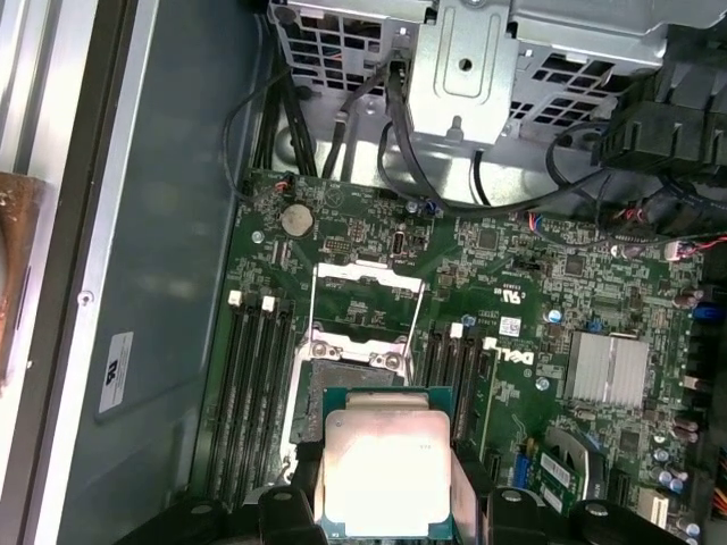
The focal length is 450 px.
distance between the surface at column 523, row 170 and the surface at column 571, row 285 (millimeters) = 84
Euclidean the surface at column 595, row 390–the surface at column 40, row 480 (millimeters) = 281
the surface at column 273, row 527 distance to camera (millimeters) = 94
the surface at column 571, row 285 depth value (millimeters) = 289
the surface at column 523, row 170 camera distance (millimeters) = 306
